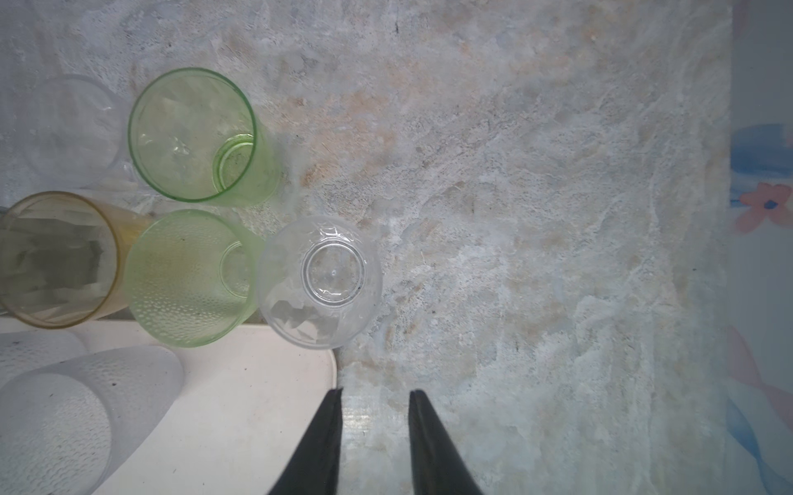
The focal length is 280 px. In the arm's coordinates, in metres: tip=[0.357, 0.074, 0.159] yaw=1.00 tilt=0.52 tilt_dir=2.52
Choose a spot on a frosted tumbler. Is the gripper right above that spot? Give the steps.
Frosted tumbler: pixel (81, 409)
Spot straight below the gripper: (367, 319)
Gap right in the picture ≈ -0.159 m
Gap up in the picture ≈ -0.030 m
Picture right, in the arm's axes = (cos(yaw), sin(yaw)) = (cos(1.00), sin(1.00)) = (0.540, 0.841)
Picture up, in the arm's axes = (-sin(yaw), cos(yaw)) = (-0.841, 0.540)
Move = gap right × picture right + gap up × picture up = -0.159 × (0.540, 0.841) + (-0.030) × (-0.841, 0.540) = (-0.061, -0.150) m
Target = tip + move = (0.357, 0.074) + (-0.061, -0.150) = (0.296, -0.076) m
Distance to move = √((-0.061)² + (-0.150)²) = 0.162 m
Lined up (within 0.02 m)? 0.162 ≥ 0.02, so no
